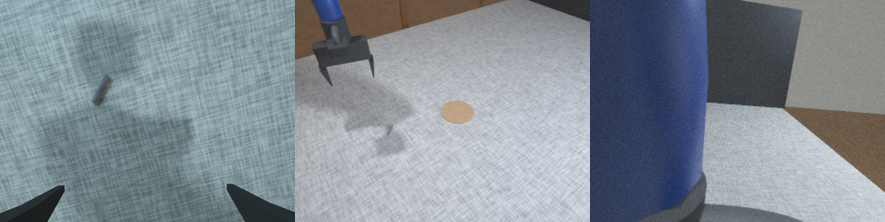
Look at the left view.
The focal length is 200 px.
Prompt: Looking at this photo, what's the depth of the spot at pixel column 56, row 131?
(A) 281 millimeters (B) 1164 millimeters (C) 572 millimeters
Response: A

Prompt: What's the z-distance of the spot at pixel column 181, row 17 from the camera?
(A) 260 millimeters (B) 547 millimeters
Response: A

Prompt: How far from the spot at pixel column 28, row 150 is the spot at pixel column 81, row 0?
(A) 216 millimeters (B) 307 millimeters
Response: A

Prompt: At what distance from the camera does the spot at pixel column 166, row 61 appear?
(A) 127 millimeters (B) 267 millimeters (C) 60 millimeters
Response: B

Prompt: I'm wondering how far the spot at pixel column 166, row 61 is from the spot at pixel column 183, row 111.
(A) 355 millimeters (B) 122 millimeters (C) 72 millimeters (D) 208 millimeters
Response: C

Prompt: For this image, determine the depth of the spot at pixel column 28, row 150.
(A) 285 millimeters (B) 130 millimeters
Response: A

Prompt: Depth of the spot at pixel column 107, row 178 from the viewer?
(A) 138 millimeters (B) 66 millimeters (C) 607 millimeters (D) 290 millimeters
Response: D

Prompt: Say whether the spot at pixel column 81, row 0 is located less than 400 millimeters from the camera that shot this.
(A) No (B) Yes
Response: B

